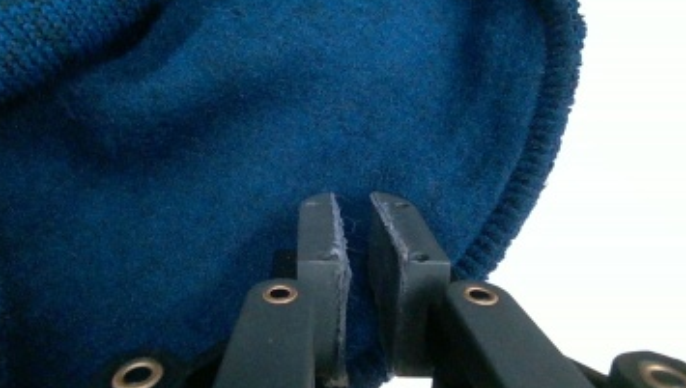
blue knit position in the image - <198, 116>
